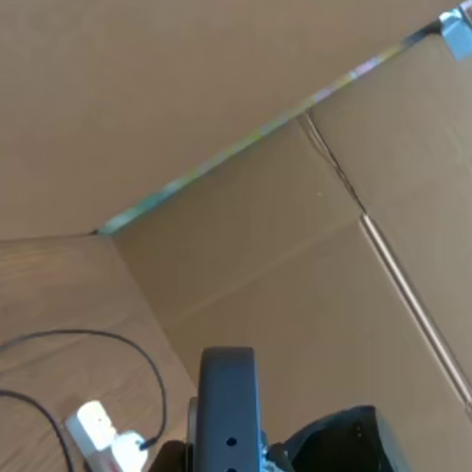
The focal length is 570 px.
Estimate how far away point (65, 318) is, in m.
0.853
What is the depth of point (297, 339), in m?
1.057
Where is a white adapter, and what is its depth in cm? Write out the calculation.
Location: (113, 451)
Edges: (89, 467), (139, 437)
Span in the image = sqrt((139 - 89)^2 + (467 - 437)^2) = 58 px
True span: about 7.2 cm
Distance = focal length * true span / span in the image = 570 * 7.2 / 58 = 70.8 cm
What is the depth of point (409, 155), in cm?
97.7
